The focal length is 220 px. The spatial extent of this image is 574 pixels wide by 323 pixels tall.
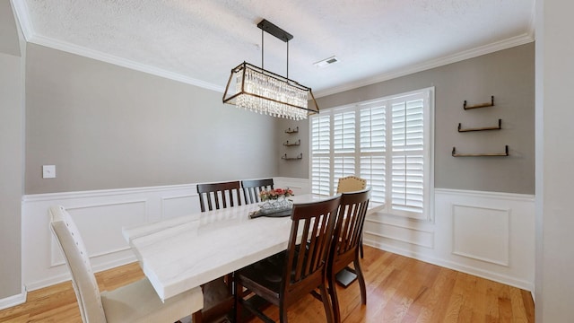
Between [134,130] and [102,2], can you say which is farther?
[134,130]

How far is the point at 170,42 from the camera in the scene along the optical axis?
2.26m

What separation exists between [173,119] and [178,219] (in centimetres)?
182

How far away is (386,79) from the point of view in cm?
304

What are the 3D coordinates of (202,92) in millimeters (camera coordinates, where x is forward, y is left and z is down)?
(3377, 1331, -1077)

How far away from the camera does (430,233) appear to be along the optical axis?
2686mm

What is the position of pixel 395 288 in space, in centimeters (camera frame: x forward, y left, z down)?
(216, -110, 128)

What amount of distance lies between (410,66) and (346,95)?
3.16ft

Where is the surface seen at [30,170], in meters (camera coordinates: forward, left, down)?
(2.14, 2.55, 0.08)

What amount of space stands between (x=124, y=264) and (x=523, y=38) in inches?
198

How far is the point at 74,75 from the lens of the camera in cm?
236

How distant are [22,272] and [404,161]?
4.31 m

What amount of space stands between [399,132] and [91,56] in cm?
383

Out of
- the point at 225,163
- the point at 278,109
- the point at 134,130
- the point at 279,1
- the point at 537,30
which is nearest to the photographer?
the point at 537,30

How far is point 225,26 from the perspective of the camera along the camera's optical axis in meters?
1.99

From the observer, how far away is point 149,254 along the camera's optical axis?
3.79ft

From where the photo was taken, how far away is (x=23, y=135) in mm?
2053

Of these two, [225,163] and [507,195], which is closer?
[507,195]

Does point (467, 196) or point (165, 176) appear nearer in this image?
point (467, 196)

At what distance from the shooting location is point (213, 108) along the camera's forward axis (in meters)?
3.52

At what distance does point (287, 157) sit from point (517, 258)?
3.35 metres

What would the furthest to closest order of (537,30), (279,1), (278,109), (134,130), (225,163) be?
(225,163) → (134,130) → (278,109) → (279,1) → (537,30)

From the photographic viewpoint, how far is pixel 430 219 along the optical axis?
2.67 m
